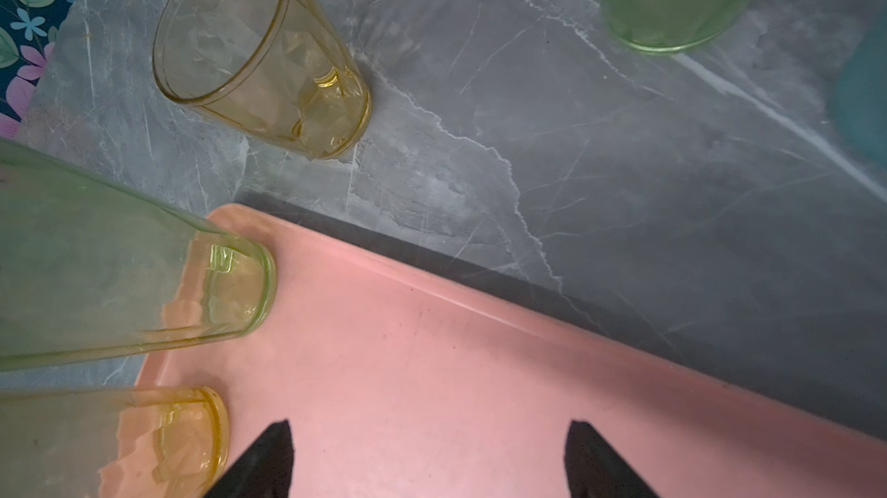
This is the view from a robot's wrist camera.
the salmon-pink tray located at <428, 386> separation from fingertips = 0.10 m
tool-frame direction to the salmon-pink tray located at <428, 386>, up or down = down
